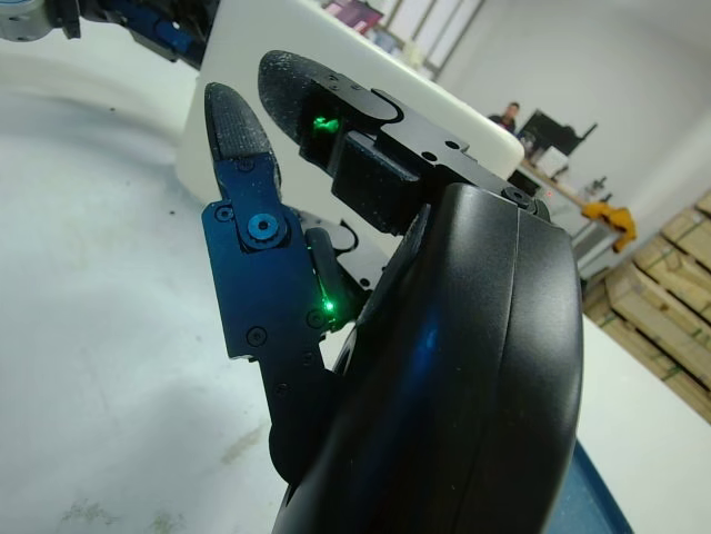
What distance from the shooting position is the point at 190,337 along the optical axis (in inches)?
7.19

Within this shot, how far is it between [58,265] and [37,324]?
1.52 inches

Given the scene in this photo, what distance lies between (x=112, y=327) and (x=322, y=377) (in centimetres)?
14.9

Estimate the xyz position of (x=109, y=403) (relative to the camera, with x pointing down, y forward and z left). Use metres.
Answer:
(0.061, 0.144, 0.103)

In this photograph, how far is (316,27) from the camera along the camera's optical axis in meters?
0.207

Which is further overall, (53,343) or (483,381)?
(53,343)

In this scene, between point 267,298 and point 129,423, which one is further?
point 129,423

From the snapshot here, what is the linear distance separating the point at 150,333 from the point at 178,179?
0.490 ft

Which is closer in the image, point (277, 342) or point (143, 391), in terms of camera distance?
point (277, 342)

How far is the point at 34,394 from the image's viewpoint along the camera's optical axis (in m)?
0.134

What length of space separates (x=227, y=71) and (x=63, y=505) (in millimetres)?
250

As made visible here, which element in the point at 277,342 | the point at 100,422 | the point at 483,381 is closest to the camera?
the point at 483,381

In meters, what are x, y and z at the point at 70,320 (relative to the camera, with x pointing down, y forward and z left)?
(0.028, 0.161, 0.134)

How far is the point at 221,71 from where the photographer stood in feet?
0.768

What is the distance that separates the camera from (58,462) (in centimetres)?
12.3

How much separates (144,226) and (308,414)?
20.9 cm

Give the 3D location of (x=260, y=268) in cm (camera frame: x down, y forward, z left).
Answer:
(0.1, 7.4, 1.9)

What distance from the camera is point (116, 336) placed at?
0.165m

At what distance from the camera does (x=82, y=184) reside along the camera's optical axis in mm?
226

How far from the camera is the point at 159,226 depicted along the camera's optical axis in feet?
0.754

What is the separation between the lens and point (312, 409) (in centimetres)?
6.8

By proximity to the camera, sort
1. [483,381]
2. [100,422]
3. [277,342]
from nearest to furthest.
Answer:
[483,381]
[277,342]
[100,422]

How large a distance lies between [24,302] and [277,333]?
164mm
